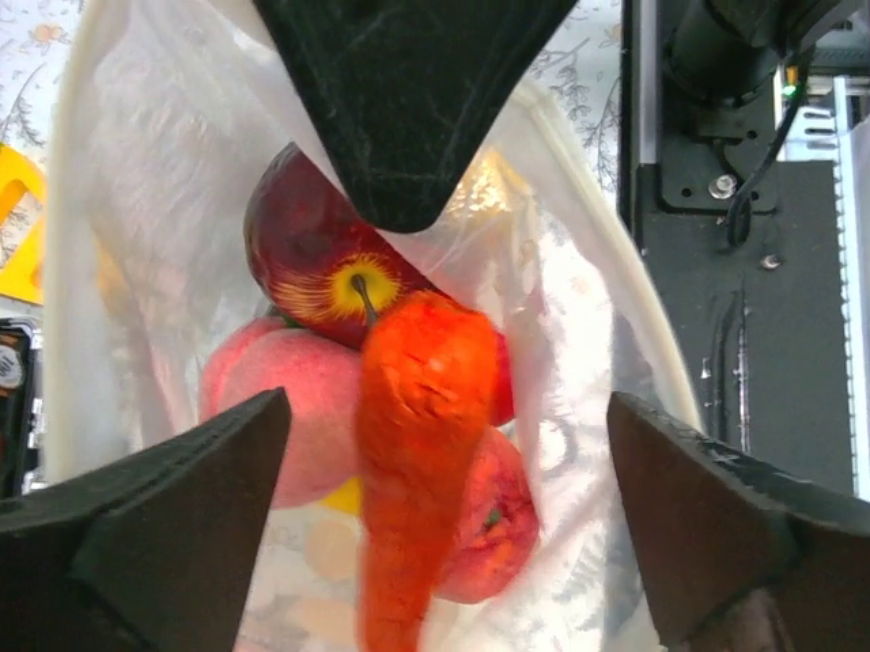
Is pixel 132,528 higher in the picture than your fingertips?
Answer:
no
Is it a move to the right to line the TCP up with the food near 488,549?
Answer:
yes
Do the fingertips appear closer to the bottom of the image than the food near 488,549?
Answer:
no
